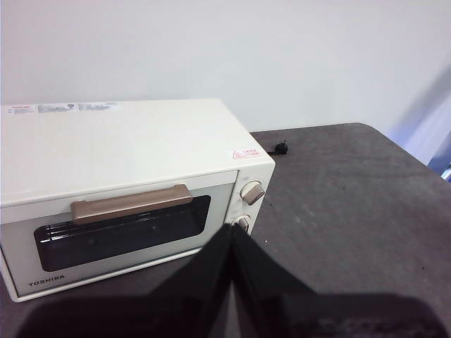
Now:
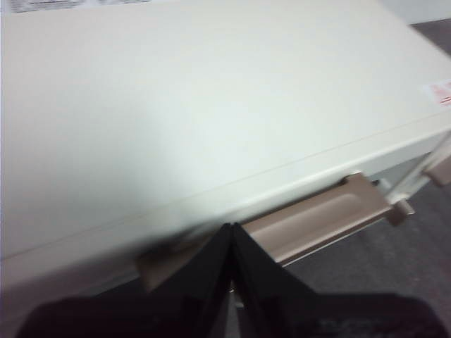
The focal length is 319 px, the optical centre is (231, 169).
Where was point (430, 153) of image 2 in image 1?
[235, 183]
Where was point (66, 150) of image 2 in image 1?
[50, 163]
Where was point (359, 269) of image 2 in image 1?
hidden
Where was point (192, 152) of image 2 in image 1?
[103, 167]
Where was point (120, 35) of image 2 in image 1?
[84, 122]
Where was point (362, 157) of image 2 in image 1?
[180, 175]
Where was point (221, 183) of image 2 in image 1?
[111, 178]
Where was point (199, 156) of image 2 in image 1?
[105, 169]
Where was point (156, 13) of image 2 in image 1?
[105, 113]
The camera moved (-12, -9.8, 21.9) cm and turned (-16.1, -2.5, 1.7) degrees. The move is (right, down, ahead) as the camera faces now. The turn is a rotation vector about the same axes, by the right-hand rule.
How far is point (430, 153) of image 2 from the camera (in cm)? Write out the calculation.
Match in image 1: (235, 183)
Lens distortion: small
Without the rotation = (235, 183) rotated by (16.1, 2.5, -1.7) degrees = (248, 92)
Shift in x = 248 - 430 = -182 px
Pixels from centre = 248 - 231 = 17 px
Depth = (focal length × move right - pixels from centre × move ahead) / shift = (319 × (-12) - 17 × 21.9) / (-182) = (-3828 - 372.3) / (-182) = -4200.3 / (-182) = 23.1 cm
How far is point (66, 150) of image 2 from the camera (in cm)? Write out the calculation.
Match in image 1: (50, 163)
Lens distortion: small
Without the rotation = (50, 163) rotated by (16.1, 2.5, -1.7) degrees = (59, 77)
Shift in y = 77 - 150 = -73 px
Pixels from centre = 77 - 169 = -92 px
Depth = (focal length × move down - pixels from centre × move ahead) / shift = (319 × (-9.8) - (-92) × 21.9) / (-73) = (-3126.2 - (-2014.8)) / (-73) = -1111.4 / (-73) = 15.2 cm
